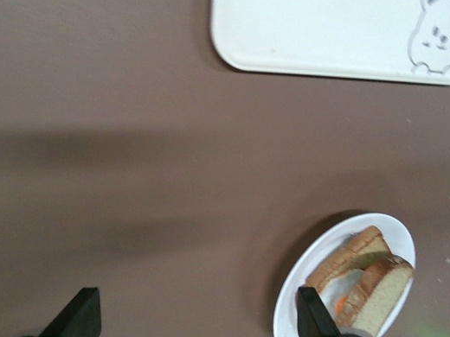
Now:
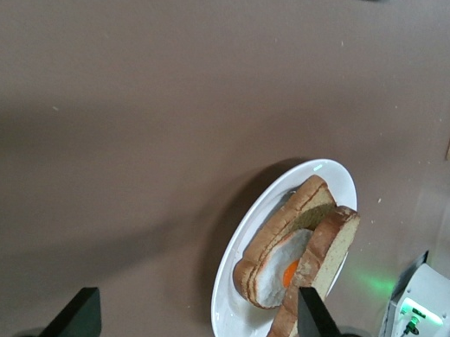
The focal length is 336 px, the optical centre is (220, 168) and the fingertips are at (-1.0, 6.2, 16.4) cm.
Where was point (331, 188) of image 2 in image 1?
[386, 239]
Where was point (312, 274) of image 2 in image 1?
[359, 305]
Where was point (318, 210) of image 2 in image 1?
[373, 255]
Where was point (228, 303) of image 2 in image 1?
[288, 318]
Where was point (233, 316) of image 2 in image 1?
[291, 330]
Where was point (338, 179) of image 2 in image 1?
[396, 232]
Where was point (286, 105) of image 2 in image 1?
[354, 167]
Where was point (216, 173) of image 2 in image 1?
[290, 213]
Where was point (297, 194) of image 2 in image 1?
[355, 239]
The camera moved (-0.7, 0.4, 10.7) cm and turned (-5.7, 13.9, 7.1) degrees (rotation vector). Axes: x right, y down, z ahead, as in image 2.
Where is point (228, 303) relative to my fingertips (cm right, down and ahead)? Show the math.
In image 1: (288, 318)
Lens distortion: small
Corrected for the turn = (288, 318) rotated by (5.7, -13.9, -7.1) degrees = (220, 272)
Parallax in y = 272 - 303 = -31 px
Pixels from centre = 272 - 168 = 104 px
Depth = (focal length · move down - pixels from centre · move ahead) / parallax = (336 · 0.4 - 104 · 10.7) / (-31) = (134.4 - 1112.8) / (-31) = -978.4 / (-31) = 31.6 cm
Right of the camera ≈ 0.8 cm
Down from the camera ≈ 12.8 cm
From the fingertips = (right, down, depth) - fingertips = (0.8, 12.8, 31.6) - (-1.0, 6.2, 16.4) = (1.8, 6.6, 15.2) cm
Between the fingers? no
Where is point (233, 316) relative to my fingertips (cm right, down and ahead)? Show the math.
In image 1: (291, 330)
Lens distortion: small
Corrected for the turn = (291, 330) rotated by (5.7, -13.9, -7.1) degrees = (224, 283)
Parallax in y = 283 - 316 = -33 px
Pixels from centre = 283 - 168 = 115 px
Depth = (focal length · move down - pixels from centre · move ahead) / parallax = (336 · 0.4 - 115 · 10.7) / (-33) = (134.4 - 1230.5) / (-33) = -1096.1 / (-33) = 33.2 cm
Right of the camera ≈ 1.2 cm
Down from the camera ≈ 14.8 cm
From the fingertips = (right, down, depth) - fingertips = (1.2, 14.8, 33.2) - (-1.0, 6.2, 16.4) = (2.2, 8.6, 16.8) cm
Between the fingers? no
